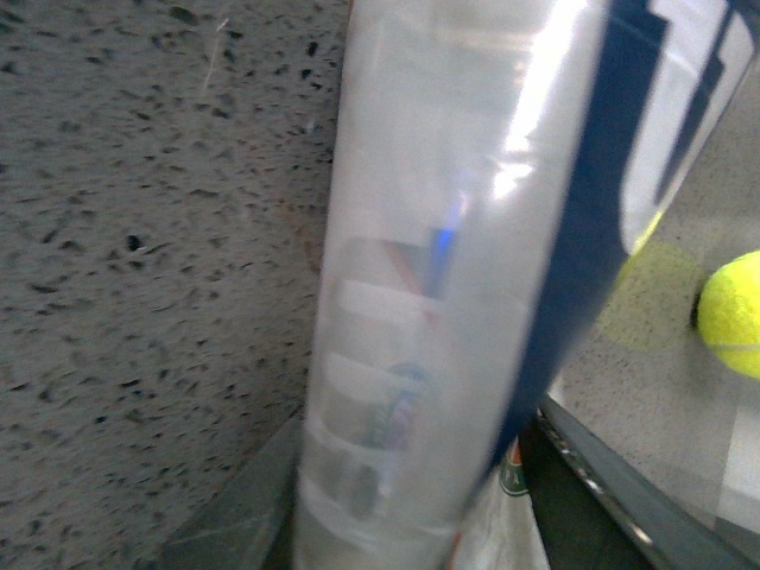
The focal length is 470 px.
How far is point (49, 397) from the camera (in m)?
0.075
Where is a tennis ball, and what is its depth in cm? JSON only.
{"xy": [729, 299], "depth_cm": 22.3}
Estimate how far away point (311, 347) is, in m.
0.105
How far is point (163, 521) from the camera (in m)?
0.089
